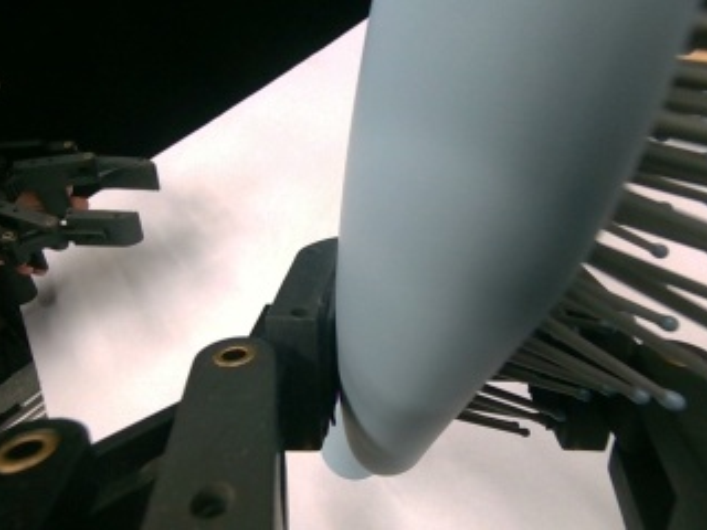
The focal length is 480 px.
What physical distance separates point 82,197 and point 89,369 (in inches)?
5.19

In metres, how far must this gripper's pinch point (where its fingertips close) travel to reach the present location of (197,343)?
0.249

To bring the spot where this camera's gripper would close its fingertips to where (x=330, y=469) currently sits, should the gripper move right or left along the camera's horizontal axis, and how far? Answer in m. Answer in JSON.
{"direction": "left", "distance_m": 0.029}

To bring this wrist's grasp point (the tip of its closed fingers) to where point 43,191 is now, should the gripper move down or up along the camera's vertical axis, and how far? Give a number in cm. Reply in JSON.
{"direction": "up", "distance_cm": 5.8}

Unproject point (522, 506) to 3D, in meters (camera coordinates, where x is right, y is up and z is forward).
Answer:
(0.073, -0.105, 0.202)

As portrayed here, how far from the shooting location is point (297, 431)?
8.0cm

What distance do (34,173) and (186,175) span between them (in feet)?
0.471

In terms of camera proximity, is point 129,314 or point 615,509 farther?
point 129,314

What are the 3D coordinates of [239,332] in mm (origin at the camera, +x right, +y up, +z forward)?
(-73, -44, 319)

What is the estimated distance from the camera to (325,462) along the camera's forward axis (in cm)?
23.6

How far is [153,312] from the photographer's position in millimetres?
359

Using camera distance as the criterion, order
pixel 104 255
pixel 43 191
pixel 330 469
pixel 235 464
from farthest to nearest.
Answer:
pixel 104 255
pixel 43 191
pixel 330 469
pixel 235 464

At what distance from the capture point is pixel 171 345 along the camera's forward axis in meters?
0.332

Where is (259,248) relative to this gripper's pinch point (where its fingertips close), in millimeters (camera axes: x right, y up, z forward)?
(-87, 19, 255)

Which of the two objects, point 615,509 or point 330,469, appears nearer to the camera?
point 615,509

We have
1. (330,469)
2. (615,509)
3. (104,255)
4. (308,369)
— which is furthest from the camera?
(104,255)

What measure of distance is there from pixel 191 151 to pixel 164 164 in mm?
29

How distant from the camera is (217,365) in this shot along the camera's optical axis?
7.1cm

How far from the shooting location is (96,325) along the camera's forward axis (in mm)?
370

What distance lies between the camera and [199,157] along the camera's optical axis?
48.1cm

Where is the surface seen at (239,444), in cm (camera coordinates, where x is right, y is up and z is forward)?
(-1.3, -2.1, 5.7)

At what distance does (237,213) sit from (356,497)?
25.2 cm

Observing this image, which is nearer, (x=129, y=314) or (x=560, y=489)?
(x=560, y=489)

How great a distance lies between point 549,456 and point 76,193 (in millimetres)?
368

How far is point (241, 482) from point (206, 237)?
0.363 metres

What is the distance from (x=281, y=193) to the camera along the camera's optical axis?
0.402 metres

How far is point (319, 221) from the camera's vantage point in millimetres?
365
